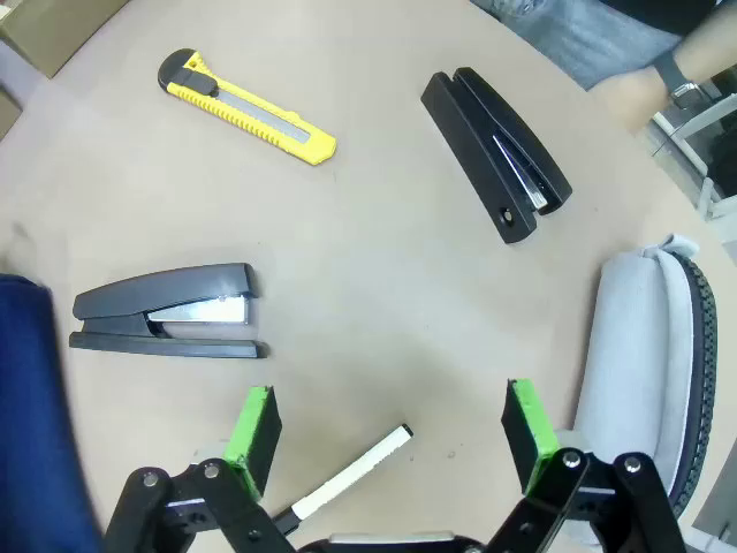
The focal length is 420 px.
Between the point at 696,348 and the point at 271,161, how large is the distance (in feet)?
0.949

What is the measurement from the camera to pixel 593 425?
0.779 feet

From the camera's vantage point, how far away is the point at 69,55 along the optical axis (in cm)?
23.8

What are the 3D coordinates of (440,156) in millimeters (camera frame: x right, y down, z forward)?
(48, -86, 268)

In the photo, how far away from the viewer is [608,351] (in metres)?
0.242

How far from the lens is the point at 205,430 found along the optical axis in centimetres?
23.2

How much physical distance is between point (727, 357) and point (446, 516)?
11.90 inches

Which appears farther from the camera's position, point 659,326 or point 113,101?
point 113,101

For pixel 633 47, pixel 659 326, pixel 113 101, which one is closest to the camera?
pixel 659 326

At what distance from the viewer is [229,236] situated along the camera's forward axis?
246 millimetres

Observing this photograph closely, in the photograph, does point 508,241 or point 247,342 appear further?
point 508,241

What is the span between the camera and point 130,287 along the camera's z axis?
0.698 ft

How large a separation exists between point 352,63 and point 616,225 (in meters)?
0.231

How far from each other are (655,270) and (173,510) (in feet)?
0.914

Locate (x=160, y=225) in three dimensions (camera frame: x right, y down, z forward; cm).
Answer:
(-13.3, -3.8, 24.1)

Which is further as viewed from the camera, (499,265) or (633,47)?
(633,47)

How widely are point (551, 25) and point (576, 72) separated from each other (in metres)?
0.059

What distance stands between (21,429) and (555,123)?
429mm

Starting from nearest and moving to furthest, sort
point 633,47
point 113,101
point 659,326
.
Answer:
point 659,326
point 113,101
point 633,47

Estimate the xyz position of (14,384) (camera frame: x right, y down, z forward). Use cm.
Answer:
(-21.5, 6.0, 18.1)

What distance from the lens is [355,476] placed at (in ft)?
0.773

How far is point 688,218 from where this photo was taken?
29.4 cm

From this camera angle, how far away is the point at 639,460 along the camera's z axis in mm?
81
